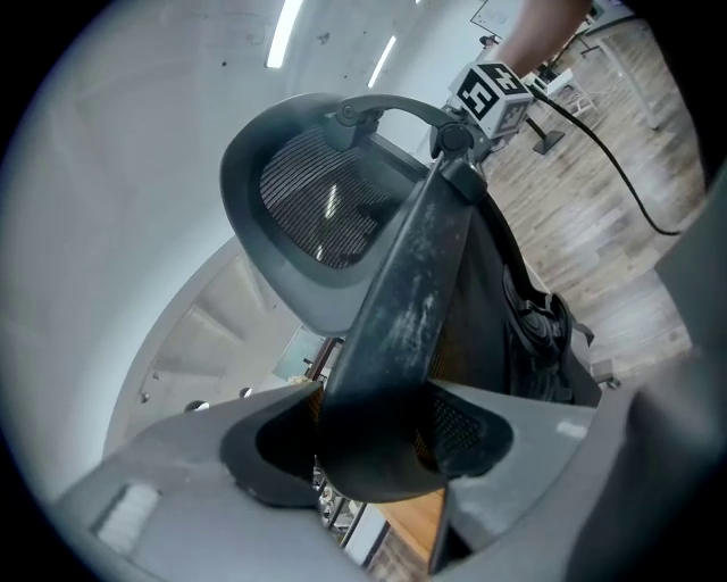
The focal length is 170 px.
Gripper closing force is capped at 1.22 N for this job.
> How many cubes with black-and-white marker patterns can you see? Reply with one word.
One
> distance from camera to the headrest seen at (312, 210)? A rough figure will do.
130 mm.
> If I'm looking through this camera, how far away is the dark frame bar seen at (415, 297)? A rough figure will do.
103 mm.
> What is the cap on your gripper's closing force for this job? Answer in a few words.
1.22 N
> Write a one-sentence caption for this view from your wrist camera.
A gripper closes around part of a dark mesh office chair in a room with a wood-look floor.
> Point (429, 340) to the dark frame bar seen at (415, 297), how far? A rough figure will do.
28 mm.
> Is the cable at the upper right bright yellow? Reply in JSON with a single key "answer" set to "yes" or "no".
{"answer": "no"}
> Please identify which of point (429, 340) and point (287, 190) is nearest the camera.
Point (429, 340).
